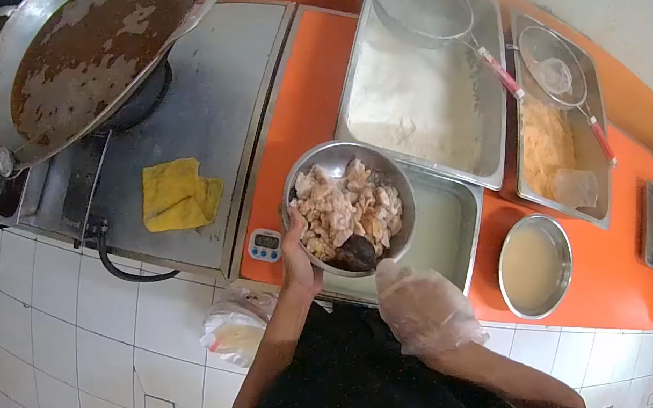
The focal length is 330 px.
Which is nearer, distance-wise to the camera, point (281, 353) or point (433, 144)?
point (281, 353)

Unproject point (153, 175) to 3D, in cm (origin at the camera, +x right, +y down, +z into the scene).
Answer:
(-36.8, -6.9, 63.7)

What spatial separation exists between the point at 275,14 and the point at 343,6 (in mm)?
170

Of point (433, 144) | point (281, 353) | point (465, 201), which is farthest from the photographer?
point (433, 144)

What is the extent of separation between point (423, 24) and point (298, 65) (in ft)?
1.02

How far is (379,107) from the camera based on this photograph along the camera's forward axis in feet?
2.22

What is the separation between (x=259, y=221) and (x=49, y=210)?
52.3cm

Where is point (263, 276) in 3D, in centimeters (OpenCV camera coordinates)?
(-12.2, 13.8, 61.6)

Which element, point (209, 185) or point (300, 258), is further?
point (209, 185)

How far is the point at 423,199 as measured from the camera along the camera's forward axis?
0.63 m

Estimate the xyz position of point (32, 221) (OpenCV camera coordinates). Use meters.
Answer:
(-0.746, 0.016, 0.589)

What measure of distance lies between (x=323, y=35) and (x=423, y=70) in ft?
0.81

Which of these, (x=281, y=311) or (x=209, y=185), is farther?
(x=209, y=185)

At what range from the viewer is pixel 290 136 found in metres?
0.67

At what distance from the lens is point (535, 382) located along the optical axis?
29.8 cm

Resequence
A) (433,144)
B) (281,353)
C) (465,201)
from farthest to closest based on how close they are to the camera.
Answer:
(433,144) → (465,201) → (281,353)

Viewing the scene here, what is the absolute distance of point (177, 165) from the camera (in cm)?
64.5

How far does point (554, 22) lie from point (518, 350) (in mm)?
1633

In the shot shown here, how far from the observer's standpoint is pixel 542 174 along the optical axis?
27.87 inches

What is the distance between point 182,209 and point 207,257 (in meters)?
0.11

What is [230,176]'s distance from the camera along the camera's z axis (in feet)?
2.17

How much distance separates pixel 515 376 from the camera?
302 millimetres

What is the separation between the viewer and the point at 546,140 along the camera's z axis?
2.387 ft
